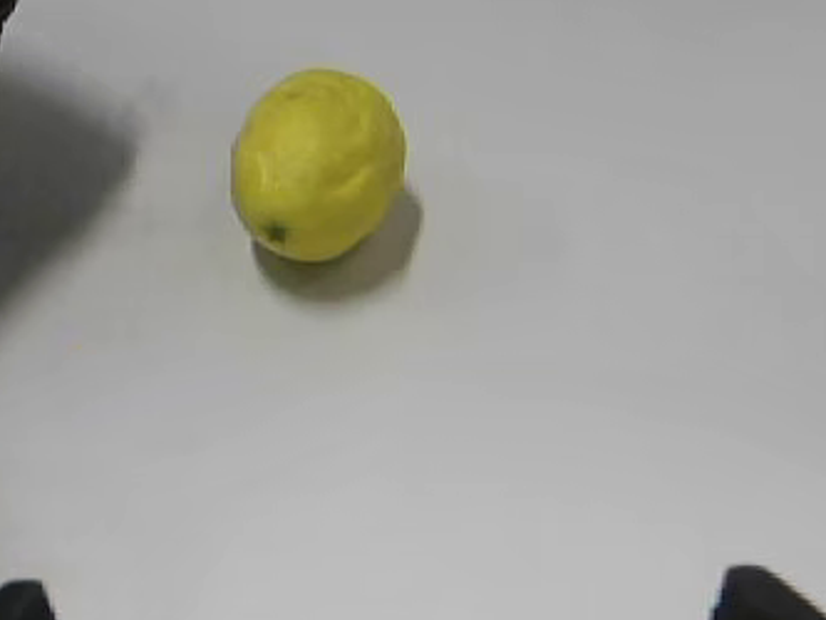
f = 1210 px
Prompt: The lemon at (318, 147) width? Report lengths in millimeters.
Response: 58

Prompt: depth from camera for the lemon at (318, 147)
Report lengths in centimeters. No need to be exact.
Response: 42

